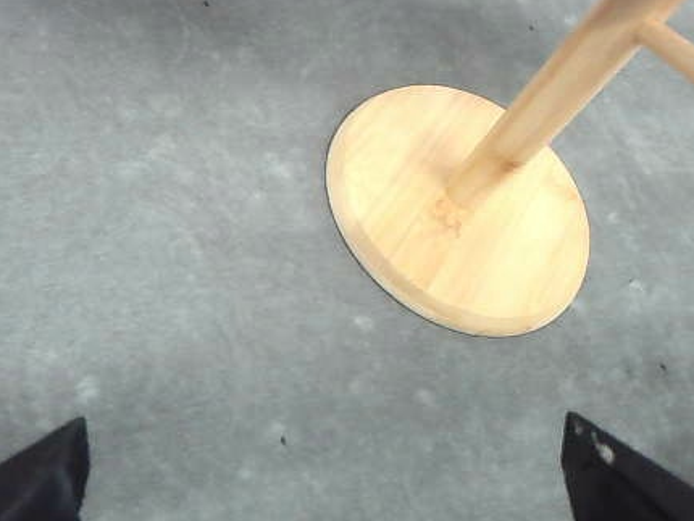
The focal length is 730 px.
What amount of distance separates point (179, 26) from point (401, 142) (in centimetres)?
13.3

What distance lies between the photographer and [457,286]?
0.360 m

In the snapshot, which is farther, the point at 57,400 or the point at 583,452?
the point at 57,400

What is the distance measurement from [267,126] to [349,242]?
7.7 centimetres

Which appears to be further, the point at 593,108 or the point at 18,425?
the point at 593,108

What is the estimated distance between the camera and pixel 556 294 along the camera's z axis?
0.383 m

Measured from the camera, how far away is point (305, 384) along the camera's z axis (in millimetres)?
318

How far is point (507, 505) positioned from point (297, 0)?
0.985 feet

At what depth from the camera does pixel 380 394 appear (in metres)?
0.329

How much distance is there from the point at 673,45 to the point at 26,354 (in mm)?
264

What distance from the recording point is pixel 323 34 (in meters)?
0.428

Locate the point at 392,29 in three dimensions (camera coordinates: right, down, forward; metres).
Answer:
(0.028, -0.142, 0.453)

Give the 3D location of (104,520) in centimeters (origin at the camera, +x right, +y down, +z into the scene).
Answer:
(-8.8, 9.4, 26.3)

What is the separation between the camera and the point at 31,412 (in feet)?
0.890

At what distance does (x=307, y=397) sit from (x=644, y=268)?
9.01 inches

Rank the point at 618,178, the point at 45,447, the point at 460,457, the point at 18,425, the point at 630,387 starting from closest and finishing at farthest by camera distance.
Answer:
the point at 45,447 < the point at 18,425 < the point at 460,457 < the point at 630,387 < the point at 618,178

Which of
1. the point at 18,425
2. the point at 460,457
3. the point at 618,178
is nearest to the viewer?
the point at 18,425

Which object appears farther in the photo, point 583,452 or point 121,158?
point 121,158

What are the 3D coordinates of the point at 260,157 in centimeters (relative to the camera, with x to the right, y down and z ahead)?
(-4.4, -5.2, 36.9)

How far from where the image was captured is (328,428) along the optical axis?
12.28 inches

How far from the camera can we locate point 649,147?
0.488m

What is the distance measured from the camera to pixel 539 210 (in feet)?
1.323

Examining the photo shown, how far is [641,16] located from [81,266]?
23.9 centimetres
